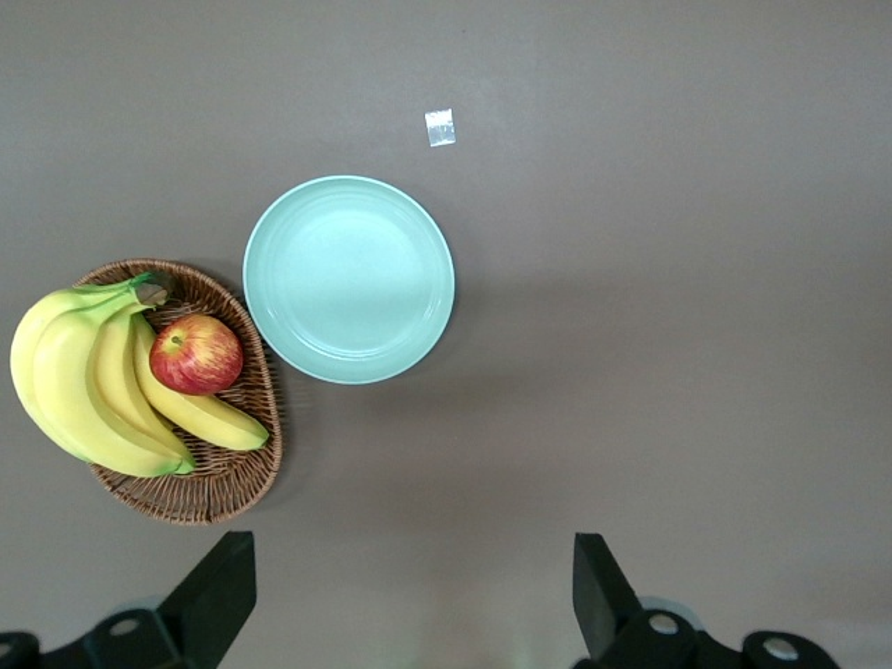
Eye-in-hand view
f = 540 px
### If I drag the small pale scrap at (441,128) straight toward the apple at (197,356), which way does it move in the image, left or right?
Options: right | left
left

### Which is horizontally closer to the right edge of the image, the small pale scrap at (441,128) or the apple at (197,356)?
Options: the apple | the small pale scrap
the small pale scrap

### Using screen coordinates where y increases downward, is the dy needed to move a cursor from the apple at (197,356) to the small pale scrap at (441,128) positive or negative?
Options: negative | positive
negative

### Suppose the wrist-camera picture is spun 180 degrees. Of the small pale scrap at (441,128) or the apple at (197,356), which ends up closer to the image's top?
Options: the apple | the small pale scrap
the apple

